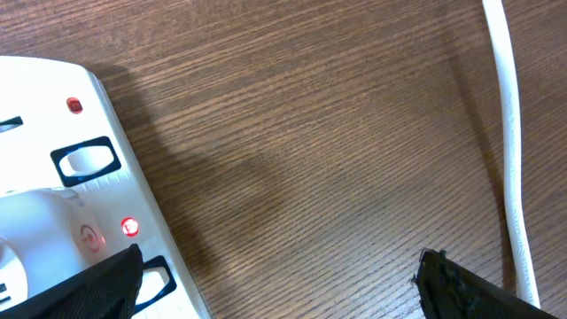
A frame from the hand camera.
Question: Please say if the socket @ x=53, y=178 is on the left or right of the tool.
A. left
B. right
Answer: A

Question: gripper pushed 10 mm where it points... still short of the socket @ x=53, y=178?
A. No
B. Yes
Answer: B

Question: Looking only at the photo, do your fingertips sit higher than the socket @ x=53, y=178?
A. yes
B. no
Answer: B

